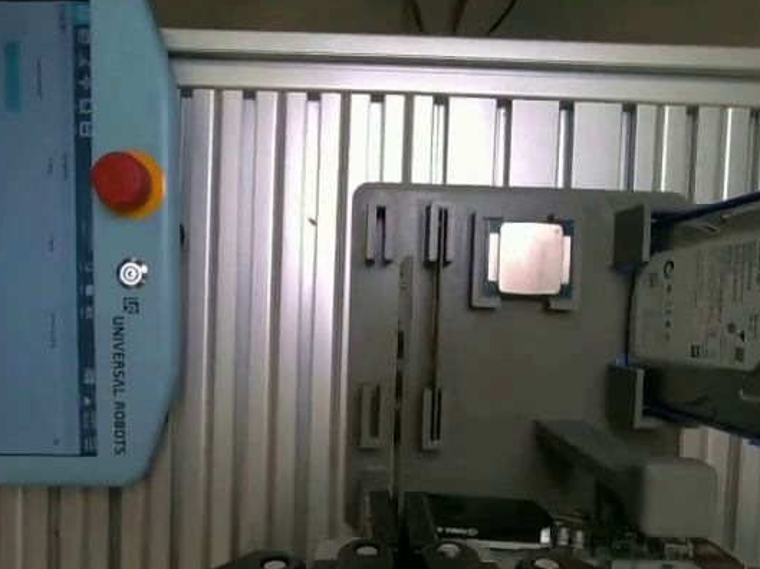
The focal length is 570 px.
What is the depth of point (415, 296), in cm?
34.9
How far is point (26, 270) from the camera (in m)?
0.323
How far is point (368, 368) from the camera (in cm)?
35.1
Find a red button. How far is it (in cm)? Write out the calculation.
Location: (119, 178)
Edge pixels: (102, 201), (140, 162)
Size in the image = √((140 - 102)² + (201 - 162)²) = 54 px
Real size ≈ 2.9 cm
Distance = focal length × real size / size in the image = 570 × 2.9 / 54 = 30.6 cm
